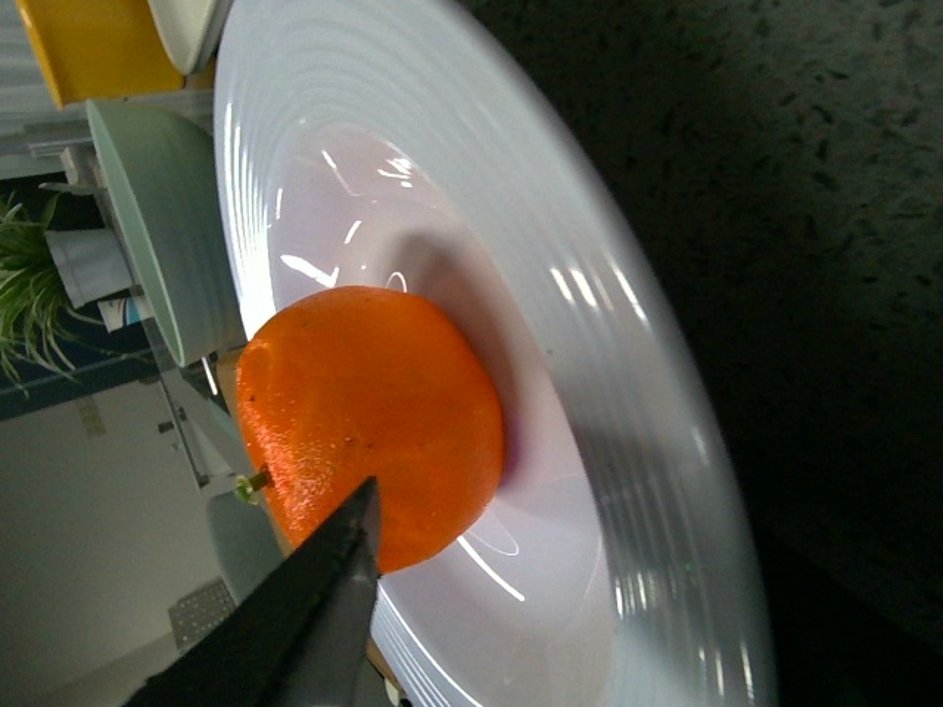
Query: Homework: given the wrist camera view, must the robot's hand move up or down to point directly at the plate at <155, 155>?
1) down 2) up
Result: 2
Query: how much further does the gripper need to advance to be level with the orange
1) 3.0 cm 2) 1.9 cm
Result: 1
Query: i need the depth for the plate at <155, 155>
1) 42.8 cm 2) 25.0 cm
Result: 2
Query: how far left or right do the fingers have to go to be in line with the plate at <155, 155>
1) 14.5 cm to the left 2) 14.5 cm to the right
Result: 1
Query: Where does the orange sit laterally compared with the fingertips?
1) 3.1 cm to the right 2) 3.1 cm to the left
Result: 2
